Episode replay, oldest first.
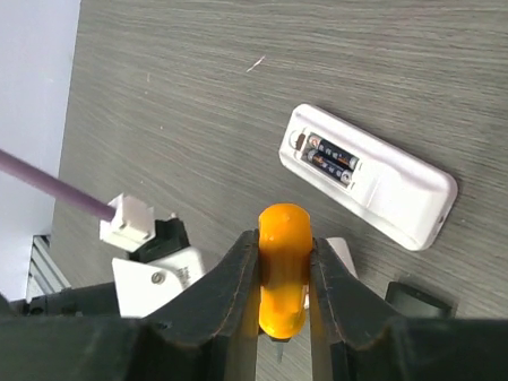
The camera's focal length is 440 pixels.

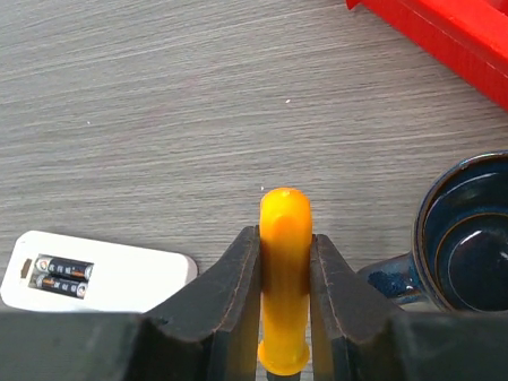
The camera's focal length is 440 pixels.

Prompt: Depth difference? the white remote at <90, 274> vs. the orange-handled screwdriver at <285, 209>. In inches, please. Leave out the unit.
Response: 5.6

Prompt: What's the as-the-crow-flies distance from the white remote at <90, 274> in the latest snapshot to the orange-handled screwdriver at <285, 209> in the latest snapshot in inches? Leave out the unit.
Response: 7.2

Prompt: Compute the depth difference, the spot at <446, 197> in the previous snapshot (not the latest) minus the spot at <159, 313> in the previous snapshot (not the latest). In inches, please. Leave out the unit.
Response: 6.0

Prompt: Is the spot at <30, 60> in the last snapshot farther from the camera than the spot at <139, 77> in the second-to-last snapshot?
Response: No.

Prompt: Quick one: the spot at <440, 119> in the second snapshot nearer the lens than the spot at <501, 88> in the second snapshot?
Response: No.

